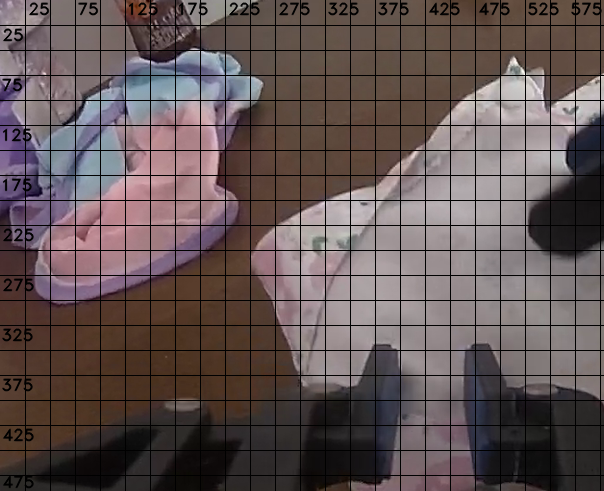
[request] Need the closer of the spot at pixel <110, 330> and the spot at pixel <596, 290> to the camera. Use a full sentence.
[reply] Between the spot at pixel <110, 330> and the spot at pixel <596, 290>, the lens is nearest to the spot at pixel <596, 290>.
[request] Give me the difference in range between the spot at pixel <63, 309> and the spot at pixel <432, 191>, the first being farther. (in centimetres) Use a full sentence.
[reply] The spot at pixel <63, 309> is farther from the camera than the spot at pixel <432, 191> by 13 cm.
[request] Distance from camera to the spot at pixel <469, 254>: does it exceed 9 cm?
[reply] Yes
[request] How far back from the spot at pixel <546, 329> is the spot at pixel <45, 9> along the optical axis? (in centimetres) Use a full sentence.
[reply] Compared with the spot at pixel <546, 329>, the spot at pixel <45, 9> is farther from the lens by 39 cm.
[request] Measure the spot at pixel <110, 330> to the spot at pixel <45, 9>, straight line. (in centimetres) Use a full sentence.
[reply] Measured point to point, the spot at pixel <110, 330> and the spot at pixel <45, 9> are 39 cm apart.
